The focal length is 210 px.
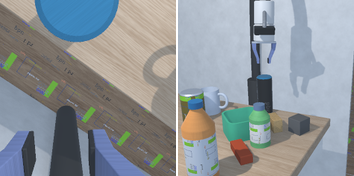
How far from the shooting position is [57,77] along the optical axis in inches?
36.34

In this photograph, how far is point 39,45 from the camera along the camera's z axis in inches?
34.65

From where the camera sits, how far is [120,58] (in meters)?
0.276

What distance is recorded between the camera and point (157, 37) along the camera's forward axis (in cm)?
27.4

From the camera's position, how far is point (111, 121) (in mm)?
1005

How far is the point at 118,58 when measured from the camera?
0.905 feet

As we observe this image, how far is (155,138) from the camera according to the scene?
1.051 metres
